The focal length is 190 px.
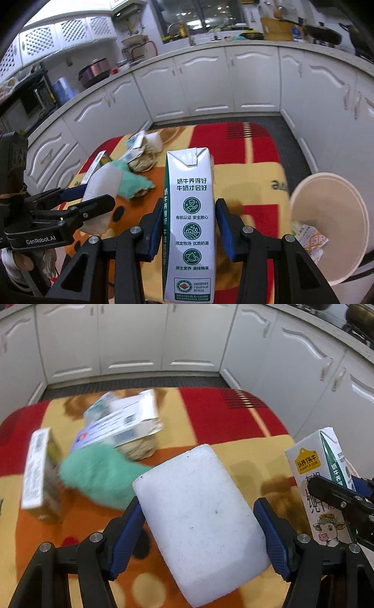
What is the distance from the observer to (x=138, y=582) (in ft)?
0.486

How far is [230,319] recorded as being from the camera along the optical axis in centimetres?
105.8

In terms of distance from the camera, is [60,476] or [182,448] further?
[182,448]

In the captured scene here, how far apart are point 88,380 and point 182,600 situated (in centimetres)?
146.1

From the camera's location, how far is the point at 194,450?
122 millimetres

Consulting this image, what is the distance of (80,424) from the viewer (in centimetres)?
26.5

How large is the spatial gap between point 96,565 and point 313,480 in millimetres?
160

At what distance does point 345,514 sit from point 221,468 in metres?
0.105

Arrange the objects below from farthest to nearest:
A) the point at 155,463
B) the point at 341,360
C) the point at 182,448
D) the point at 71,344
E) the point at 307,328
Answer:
1. the point at 71,344
2. the point at 307,328
3. the point at 341,360
4. the point at 182,448
5. the point at 155,463

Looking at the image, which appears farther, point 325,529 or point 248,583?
point 248,583

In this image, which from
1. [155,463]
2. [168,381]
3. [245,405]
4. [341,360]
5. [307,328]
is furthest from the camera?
[168,381]

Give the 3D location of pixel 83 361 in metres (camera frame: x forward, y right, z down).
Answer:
(1.071, -0.738, -0.653)

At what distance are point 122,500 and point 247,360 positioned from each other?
45.14 inches

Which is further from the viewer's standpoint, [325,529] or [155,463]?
[155,463]

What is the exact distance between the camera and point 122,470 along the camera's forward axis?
0.597 ft

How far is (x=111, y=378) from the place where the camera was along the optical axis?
124.4 centimetres

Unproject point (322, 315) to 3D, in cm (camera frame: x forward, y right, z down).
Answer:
(79.5, 94.4, -101.4)

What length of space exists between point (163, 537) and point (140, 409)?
0.148 meters

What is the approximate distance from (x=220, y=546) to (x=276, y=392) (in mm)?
940

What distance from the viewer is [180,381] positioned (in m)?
1.341

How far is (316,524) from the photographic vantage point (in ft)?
0.448

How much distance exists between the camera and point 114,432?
200mm

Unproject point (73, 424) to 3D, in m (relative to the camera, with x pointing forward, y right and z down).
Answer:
(0.265, -0.186, -0.050)
